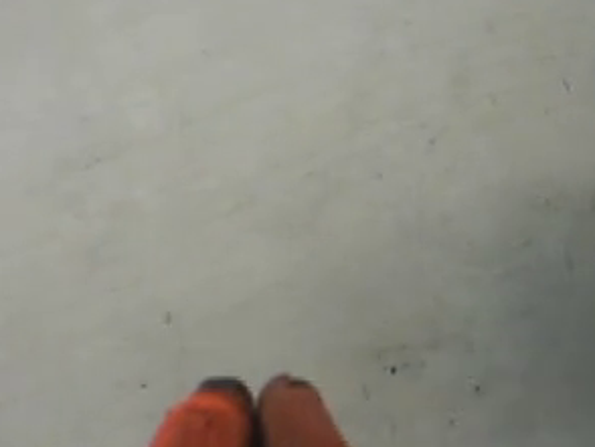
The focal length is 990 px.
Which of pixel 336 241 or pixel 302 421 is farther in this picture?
pixel 336 241

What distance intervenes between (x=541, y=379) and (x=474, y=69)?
6.5 cm

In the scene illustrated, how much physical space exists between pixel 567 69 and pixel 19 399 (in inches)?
5.16

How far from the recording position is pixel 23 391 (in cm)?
18.9

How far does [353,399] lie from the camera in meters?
0.20

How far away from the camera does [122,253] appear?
19.5 cm

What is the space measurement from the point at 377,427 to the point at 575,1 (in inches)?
3.93

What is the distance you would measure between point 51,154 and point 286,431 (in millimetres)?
109

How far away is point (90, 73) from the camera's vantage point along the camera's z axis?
0.644 feet

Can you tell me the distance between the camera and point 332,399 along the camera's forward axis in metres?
0.20

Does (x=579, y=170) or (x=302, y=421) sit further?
(x=579, y=170)

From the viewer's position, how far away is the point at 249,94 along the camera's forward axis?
0.20m

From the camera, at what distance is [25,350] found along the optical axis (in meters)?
0.19

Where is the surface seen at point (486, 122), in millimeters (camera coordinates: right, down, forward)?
(39, -21, 210)

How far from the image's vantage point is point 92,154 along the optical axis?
195 millimetres

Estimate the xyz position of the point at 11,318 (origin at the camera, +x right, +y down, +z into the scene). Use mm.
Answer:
(-55, 18, 190)

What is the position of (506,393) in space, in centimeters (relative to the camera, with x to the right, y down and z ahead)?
(4.2, 3.4, 20.6)

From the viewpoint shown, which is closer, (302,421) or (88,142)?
(302,421)

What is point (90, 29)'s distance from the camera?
197 mm

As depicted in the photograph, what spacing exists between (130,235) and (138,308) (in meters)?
0.01

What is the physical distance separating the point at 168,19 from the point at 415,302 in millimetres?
76
